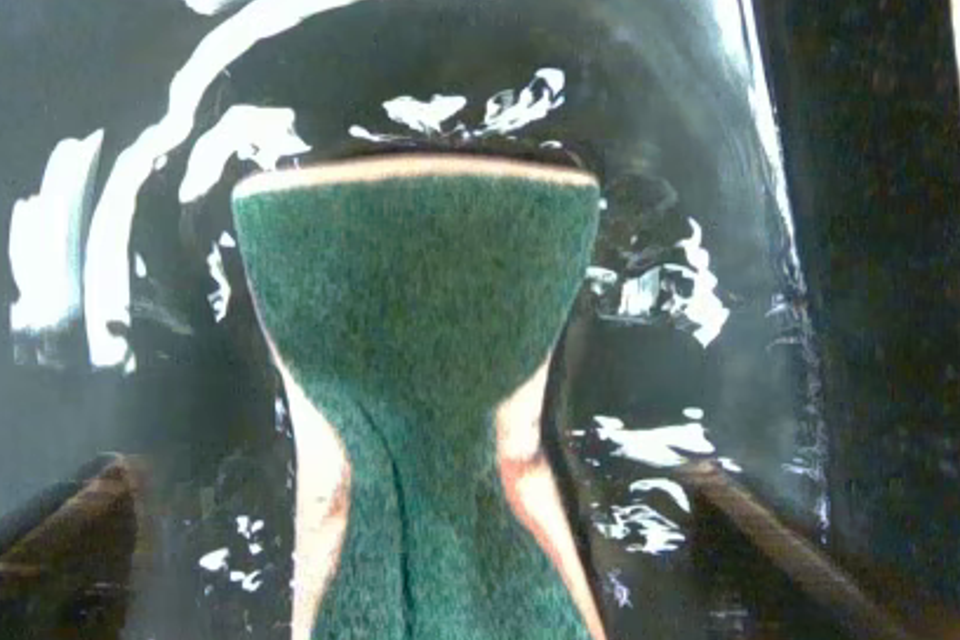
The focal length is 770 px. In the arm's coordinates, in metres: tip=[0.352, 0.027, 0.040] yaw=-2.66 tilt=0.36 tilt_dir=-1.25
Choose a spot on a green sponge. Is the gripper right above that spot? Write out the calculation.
Green sponge: pixel (412, 250)
Going straight down, the gripper lands at: (403, 466)
Offset right in the picture ≈ 0.001 m
Offset up in the picture ≈ 0.030 m
Picture right, in the arm's axes = (cos(yaw), sin(yaw)) = (cos(-2.66), sin(-2.66)) = (-0.886, -0.463)
Picture up, in the arm's axes = (-sin(yaw), cos(yaw)) = (0.463, -0.886)
Move = offset right × picture right + offset up × picture up = 0.001 × (-0.886, -0.463) + 0.030 × (0.463, -0.886) = (0.013, -0.027) m
Goal = tip + move = (0.352, 0.027) + (0.013, -0.027) = (0.365, 0.000) m
Length of the move = √(0.013² + (-0.027)²) = 0.030 m
Lined up (within 0.02 m)? 0.030 ≥ 0.02, so no
